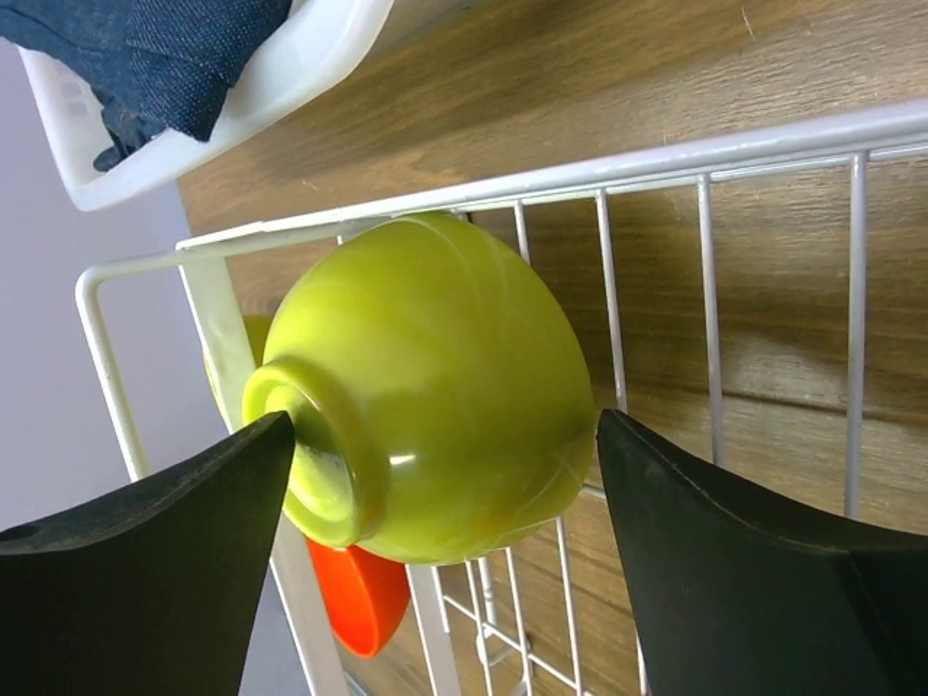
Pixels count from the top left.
Q1. How far left or right should I steer the arm to line up with the dish rack seen at (x=880, y=134)?
1: left by 68 mm
2: right by 68 mm
A1. 2

Q2. What depth would a depth sensor at the camera report for the dish rack seen at (x=880, y=134)?
1: 47 mm
2: 84 mm
A2. 2

Q3. What's the fingertip-to-target distance if the target is the glossy red-orange round bowl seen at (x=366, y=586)?
1: 134 mm
2: 189 mm
A3. 2

